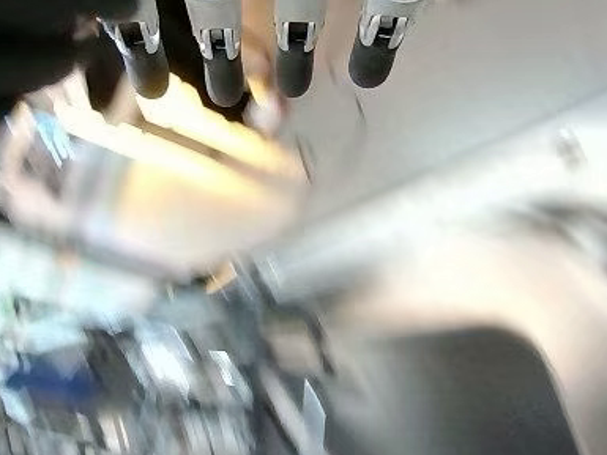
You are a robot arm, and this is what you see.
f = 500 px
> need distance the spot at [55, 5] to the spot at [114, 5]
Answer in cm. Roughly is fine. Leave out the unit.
1
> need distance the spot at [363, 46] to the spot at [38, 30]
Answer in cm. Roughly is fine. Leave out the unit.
8
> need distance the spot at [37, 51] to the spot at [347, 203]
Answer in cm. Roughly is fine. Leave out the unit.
41
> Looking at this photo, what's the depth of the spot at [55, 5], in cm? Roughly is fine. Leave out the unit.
7
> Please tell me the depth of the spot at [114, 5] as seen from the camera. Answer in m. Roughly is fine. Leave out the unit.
0.07
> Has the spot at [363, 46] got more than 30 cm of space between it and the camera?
no
